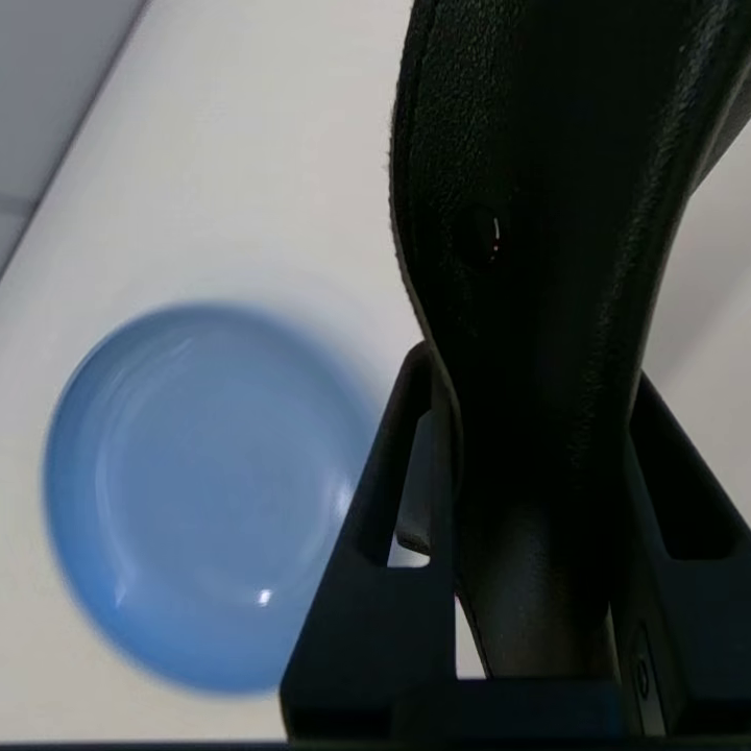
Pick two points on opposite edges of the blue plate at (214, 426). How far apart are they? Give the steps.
Real size ≈ 19.6 cm
Opposite edges: (127, 652), (258, 313)
Size in pixels = sqrt((258 - 127)^2 + (652 - 313)^2) = 363 px
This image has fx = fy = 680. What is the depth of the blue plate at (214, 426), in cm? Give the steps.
Depth = focal length * real size / size in pixels = 680 * 19.6 / 363 = 36.7 cm
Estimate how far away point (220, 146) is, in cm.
35.0
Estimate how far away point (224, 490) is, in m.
0.356
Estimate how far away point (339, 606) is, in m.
0.069
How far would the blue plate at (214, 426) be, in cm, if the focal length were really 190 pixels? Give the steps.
Depth = focal length * real size / size in pixels = 190 * 19.6 / 363 = 10.3 cm
